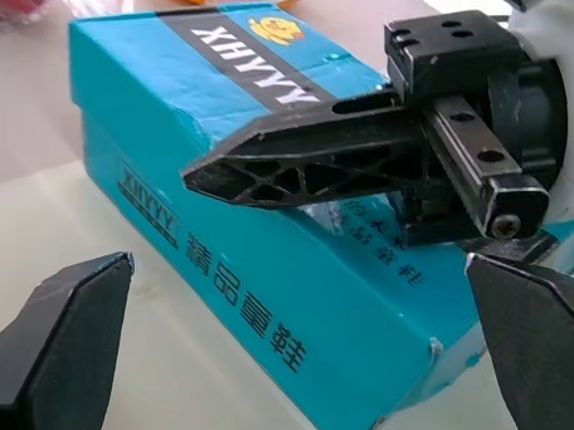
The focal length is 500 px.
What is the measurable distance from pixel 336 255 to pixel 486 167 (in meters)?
0.062

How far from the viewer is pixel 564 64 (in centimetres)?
14.1

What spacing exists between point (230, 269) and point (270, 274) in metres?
0.028

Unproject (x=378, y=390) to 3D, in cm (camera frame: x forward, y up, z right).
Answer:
(17.7, -6.3, 3.3)

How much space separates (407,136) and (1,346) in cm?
11.7

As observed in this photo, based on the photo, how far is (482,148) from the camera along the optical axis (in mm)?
124

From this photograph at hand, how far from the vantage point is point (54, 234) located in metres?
0.259

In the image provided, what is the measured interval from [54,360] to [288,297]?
0.135 meters

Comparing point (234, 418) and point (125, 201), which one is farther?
point (125, 201)

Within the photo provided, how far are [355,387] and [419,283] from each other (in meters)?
0.049

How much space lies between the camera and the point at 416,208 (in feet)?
0.548

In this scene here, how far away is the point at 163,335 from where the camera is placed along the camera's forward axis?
23.0cm

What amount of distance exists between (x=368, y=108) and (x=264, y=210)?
51 mm

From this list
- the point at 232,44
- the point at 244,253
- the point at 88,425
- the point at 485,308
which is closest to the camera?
the point at 88,425

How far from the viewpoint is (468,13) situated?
0.522 ft

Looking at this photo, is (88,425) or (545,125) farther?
(545,125)

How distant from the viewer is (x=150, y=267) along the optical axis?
0.844 ft

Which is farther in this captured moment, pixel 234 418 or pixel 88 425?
pixel 234 418

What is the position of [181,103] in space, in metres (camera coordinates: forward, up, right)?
(0.207, 0.046, -0.044)

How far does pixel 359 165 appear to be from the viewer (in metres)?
0.153

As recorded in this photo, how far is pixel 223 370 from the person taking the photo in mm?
225

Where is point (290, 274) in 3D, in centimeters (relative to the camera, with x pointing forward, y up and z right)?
(18.7, -2.3, 0.1)

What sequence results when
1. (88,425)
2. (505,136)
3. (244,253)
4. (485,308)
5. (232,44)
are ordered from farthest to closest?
(232,44)
(244,253)
(505,136)
(485,308)
(88,425)
